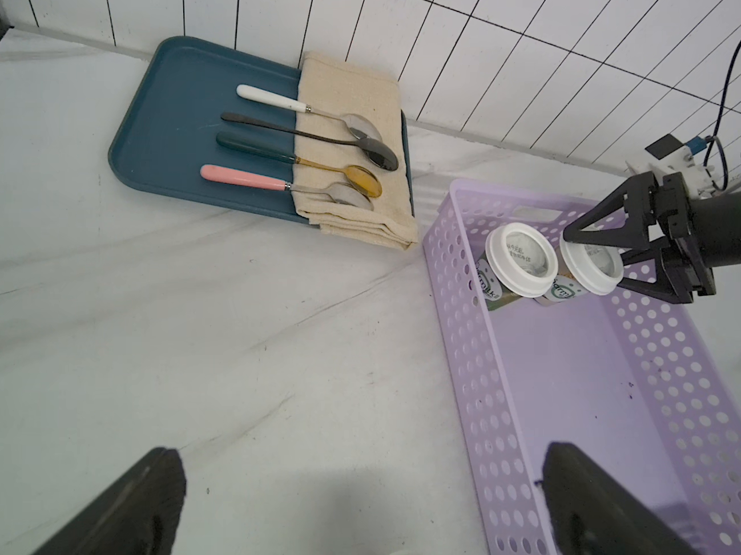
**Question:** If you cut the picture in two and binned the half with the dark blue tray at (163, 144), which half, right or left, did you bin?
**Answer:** left

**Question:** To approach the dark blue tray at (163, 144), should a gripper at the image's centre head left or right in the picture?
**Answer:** left

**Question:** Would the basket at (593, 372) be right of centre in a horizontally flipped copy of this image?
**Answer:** no

